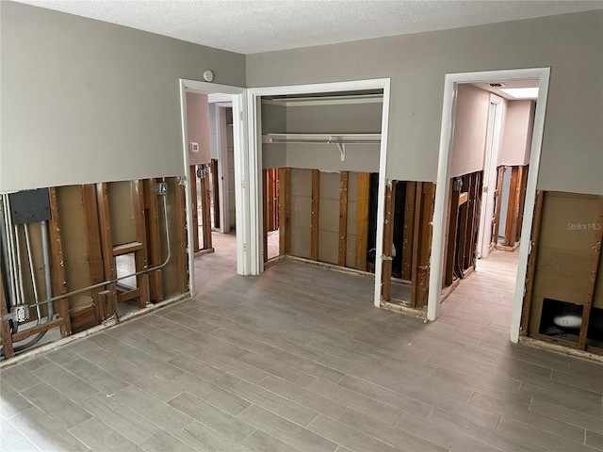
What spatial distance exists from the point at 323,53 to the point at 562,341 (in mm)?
3256

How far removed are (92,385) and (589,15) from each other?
418 cm

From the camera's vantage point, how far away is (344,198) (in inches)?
202

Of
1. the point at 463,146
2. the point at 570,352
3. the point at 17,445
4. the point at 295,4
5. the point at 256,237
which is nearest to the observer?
the point at 17,445

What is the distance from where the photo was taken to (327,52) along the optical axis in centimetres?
400

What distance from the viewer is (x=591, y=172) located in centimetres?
299

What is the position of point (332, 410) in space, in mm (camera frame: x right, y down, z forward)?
(190, 1141, 2596)

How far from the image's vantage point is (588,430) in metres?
2.45

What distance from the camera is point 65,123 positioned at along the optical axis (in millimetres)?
3098

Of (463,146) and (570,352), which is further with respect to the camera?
(463,146)

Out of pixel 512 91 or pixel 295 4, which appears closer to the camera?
pixel 295 4

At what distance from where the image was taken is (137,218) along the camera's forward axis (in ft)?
12.3

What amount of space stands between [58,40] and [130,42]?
0.58 metres

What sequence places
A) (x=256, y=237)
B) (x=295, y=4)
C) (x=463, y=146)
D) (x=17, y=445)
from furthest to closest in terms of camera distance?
(x=256, y=237)
(x=463, y=146)
(x=295, y=4)
(x=17, y=445)

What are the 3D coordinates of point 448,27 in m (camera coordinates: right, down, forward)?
(1.17, -1.58, 3.34)

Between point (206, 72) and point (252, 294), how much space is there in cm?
229

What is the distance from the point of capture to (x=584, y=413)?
260 centimetres

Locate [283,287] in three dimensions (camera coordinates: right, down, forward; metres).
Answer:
(-0.20, 0.69, 4.68)

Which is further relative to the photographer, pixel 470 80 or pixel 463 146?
pixel 463 146

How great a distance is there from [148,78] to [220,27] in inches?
30.1

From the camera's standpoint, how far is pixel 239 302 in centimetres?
423

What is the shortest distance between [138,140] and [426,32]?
2586 millimetres

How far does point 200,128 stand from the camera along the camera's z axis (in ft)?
18.1
